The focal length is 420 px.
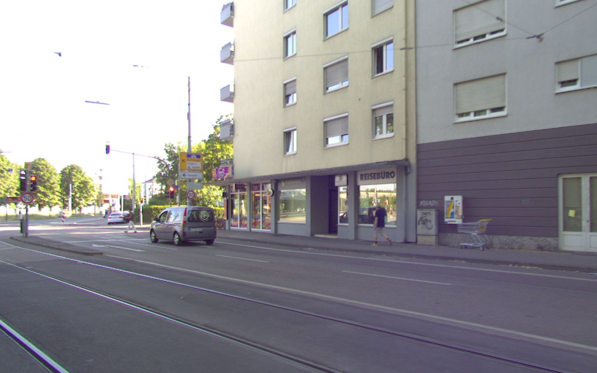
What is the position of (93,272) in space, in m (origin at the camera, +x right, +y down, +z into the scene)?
(-5.39, 2.23, 11.37)

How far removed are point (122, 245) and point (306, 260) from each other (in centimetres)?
1189

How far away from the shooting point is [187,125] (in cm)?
2935

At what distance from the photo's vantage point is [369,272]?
1144cm

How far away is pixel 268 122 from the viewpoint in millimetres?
25679

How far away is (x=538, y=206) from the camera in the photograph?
516 inches

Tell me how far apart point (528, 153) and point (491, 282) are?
5.86 meters

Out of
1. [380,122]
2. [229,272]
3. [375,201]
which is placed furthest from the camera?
[380,122]

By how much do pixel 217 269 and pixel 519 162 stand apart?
1042 centimetres

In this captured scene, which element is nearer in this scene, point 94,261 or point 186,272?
point 186,272

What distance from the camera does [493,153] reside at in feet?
46.6

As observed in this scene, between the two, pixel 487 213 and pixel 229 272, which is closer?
pixel 229 272

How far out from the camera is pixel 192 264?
13.3m

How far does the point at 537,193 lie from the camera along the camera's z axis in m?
13.1

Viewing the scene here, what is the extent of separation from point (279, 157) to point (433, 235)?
11.5 m

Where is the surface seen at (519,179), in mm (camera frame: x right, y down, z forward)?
(7475, -234, 13551)

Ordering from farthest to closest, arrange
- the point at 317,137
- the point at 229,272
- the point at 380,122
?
the point at 317,137
the point at 380,122
the point at 229,272

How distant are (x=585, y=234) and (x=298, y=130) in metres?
14.7

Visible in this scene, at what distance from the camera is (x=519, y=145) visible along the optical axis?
13614 mm

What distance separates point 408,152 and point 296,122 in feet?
27.2

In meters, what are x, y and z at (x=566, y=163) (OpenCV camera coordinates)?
(8.48, -0.73, 12.58)

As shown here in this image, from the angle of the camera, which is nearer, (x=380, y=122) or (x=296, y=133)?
(x=380, y=122)

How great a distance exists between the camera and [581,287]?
340 inches
